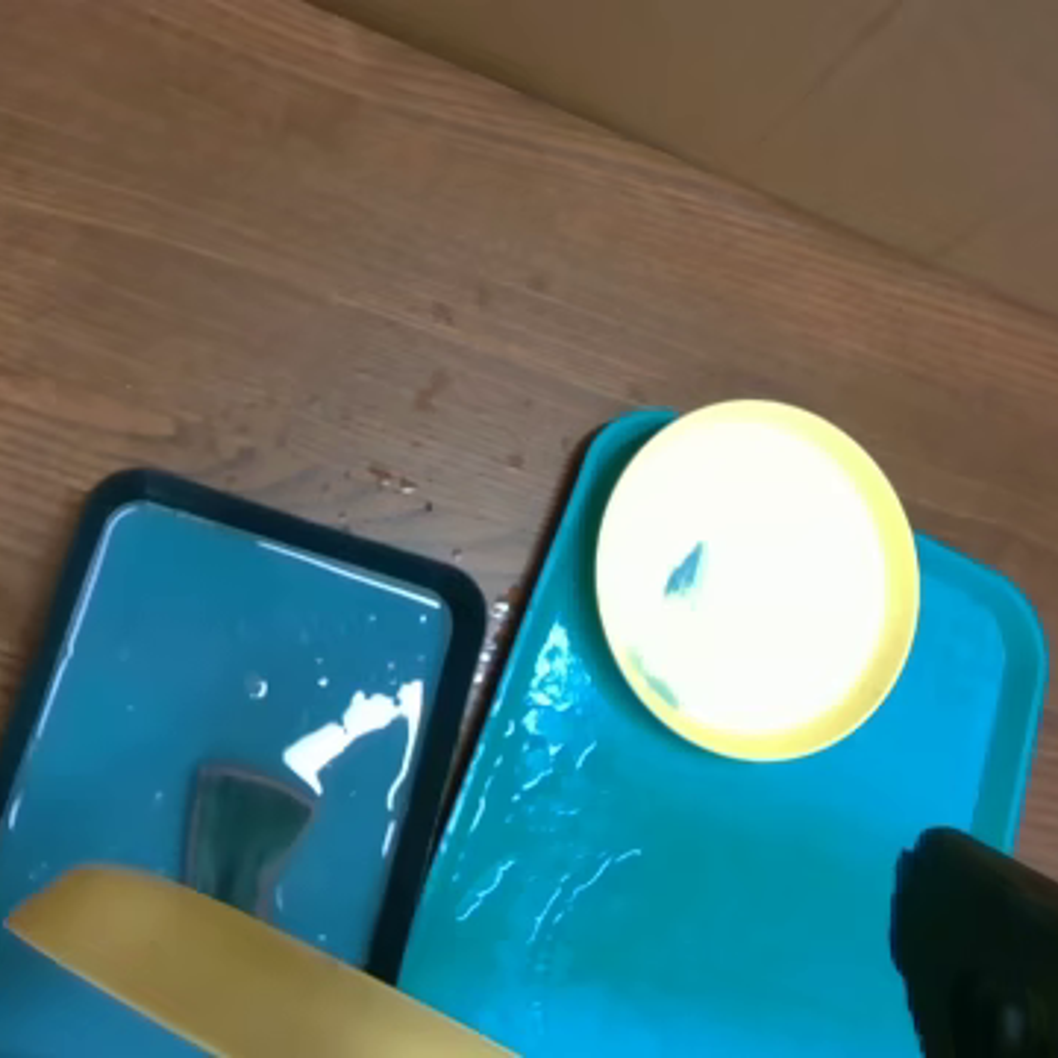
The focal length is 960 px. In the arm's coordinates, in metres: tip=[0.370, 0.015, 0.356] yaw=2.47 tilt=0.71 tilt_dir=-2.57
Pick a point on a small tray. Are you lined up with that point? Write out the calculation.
Small tray: at (230, 706)
Where the gripper would land if lowered vertically: (214, 763)
Offset right in the image ~ 0.005 m
Offset up in the image ~ 0.026 m
Image right, in the arm's axes = (cos(yaw), sin(yaw)) = (cos(2.47), sin(2.47)) = (-0.783, 0.622)
Image up, in the arm's axes = (-sin(yaw), cos(yaw)) = (-0.622, -0.783)
Move = offset right * image right + offset up * image up = 0.005 * (-0.783, 0.622) + 0.026 * (-0.622, -0.783) = (-0.020, -0.017) m
Goal = tip + move = (0.370, 0.015) + (-0.020, -0.017) = (0.350, -0.002) m
Length of the move = sqrt((-0.020)**2 + (-0.017)**2) = 0.026 m
Lined up (within 0.02 m)? 0.026 >= 0.02, so no
